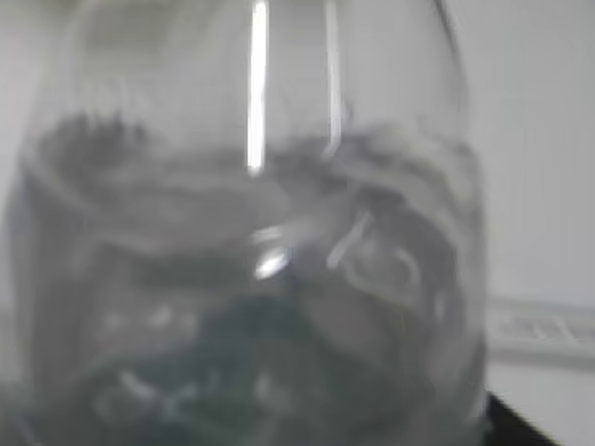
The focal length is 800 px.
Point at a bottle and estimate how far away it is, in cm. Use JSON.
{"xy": [253, 188], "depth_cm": 25.1}
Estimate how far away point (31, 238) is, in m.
0.23
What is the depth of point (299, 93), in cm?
26.4
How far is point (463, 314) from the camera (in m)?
0.24
